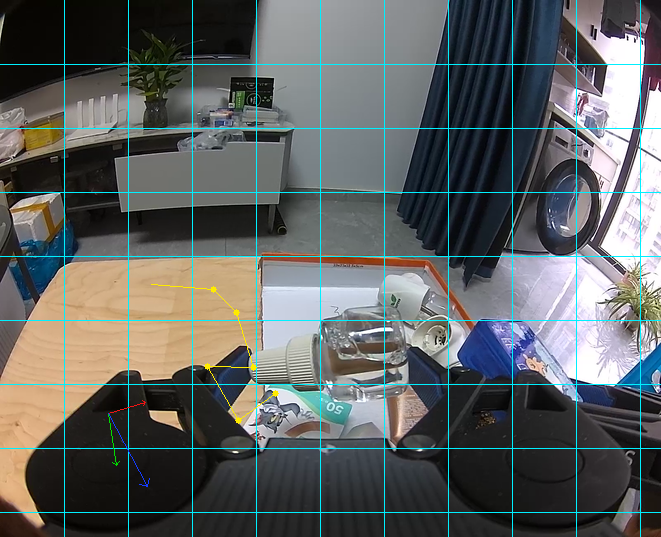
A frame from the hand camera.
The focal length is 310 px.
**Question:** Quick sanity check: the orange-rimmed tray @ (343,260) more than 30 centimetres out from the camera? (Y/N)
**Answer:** Y

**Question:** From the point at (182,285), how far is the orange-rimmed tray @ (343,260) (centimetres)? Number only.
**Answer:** 20.9

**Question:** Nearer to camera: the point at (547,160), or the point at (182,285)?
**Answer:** point at (182,285)

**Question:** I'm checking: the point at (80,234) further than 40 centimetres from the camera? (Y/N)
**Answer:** Y

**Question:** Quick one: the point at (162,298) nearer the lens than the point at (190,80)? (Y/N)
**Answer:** Y

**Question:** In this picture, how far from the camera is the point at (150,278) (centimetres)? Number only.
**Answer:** 36.4

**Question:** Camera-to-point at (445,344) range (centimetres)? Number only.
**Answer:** 28.4

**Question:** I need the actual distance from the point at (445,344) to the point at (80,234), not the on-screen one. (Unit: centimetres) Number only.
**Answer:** 149.0

